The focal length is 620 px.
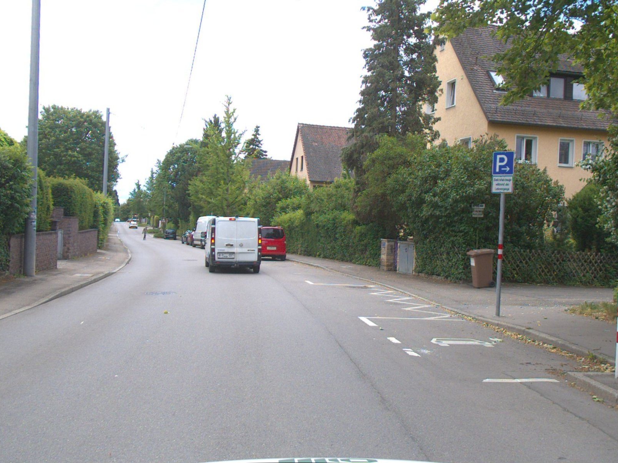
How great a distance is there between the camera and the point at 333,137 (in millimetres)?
60695

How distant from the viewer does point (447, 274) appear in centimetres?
2007

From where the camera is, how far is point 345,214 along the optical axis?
29526mm

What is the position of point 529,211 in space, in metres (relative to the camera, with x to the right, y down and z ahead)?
(6.92, -0.61, 19.72)

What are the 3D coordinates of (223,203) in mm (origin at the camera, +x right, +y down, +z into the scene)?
(-9252, -2909, 66886)

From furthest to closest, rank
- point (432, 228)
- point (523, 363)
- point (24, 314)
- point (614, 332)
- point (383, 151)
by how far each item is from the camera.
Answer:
1. point (383, 151)
2. point (432, 228)
3. point (24, 314)
4. point (614, 332)
5. point (523, 363)

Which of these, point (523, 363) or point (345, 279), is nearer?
point (523, 363)

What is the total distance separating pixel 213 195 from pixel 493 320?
2336 inches

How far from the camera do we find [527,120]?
2673 cm

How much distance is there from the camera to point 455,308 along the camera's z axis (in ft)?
43.8

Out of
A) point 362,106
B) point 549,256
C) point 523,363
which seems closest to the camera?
point 523,363

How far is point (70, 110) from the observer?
57387mm

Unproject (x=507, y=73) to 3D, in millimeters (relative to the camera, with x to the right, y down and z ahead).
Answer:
(3727, -2830, 11794)

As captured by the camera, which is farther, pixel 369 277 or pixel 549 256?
pixel 369 277

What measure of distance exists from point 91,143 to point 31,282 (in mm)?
43574

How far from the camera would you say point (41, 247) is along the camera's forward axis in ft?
61.9

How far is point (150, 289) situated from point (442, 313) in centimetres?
833

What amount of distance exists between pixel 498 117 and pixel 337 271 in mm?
9541

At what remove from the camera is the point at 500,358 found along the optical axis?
26.7 ft

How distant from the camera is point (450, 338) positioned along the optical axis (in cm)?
964

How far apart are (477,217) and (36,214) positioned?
12.8 meters

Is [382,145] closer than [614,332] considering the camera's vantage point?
No

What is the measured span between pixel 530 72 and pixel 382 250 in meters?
14.5
